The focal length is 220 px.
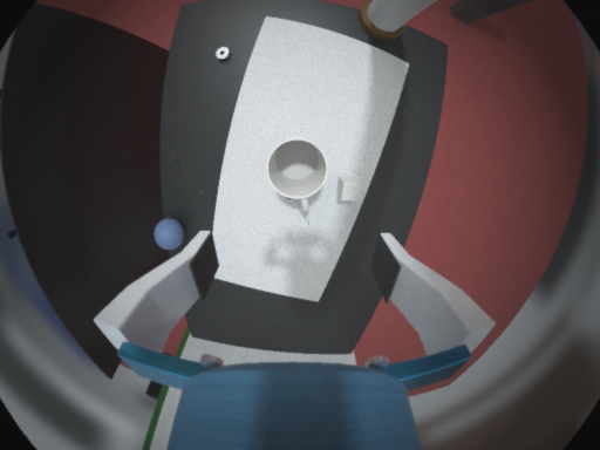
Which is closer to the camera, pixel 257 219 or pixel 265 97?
pixel 265 97

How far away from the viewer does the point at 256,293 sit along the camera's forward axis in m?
0.507

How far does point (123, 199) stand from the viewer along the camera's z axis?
491 mm

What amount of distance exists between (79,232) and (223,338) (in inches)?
20.60

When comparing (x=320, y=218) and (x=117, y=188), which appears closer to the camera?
(x=320, y=218)

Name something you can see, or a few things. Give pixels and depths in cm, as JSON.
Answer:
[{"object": "gear", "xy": [222, 52], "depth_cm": 27.5}, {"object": "mug", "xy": [297, 169], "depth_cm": 37.8}, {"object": "ball", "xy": [169, 233], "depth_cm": 37.0}, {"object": "block", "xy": [349, 188], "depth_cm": 34.7}]

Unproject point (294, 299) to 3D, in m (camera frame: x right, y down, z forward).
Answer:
(-0.013, 0.186, 0.516)

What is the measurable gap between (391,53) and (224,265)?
0.568 metres

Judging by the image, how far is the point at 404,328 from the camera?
6.706ft

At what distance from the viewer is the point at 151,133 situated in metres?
0.565

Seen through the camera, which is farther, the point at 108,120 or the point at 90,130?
the point at 108,120

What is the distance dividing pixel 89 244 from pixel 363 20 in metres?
0.772

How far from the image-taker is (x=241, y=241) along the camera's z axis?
1.456 ft

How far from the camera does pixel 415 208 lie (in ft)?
1.366

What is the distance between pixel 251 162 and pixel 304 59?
21.2 cm

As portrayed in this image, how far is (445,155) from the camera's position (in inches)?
49.43

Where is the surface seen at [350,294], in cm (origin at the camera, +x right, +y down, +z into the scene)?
(12.9, 17.6, 51.4)

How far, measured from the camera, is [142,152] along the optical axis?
1.778ft
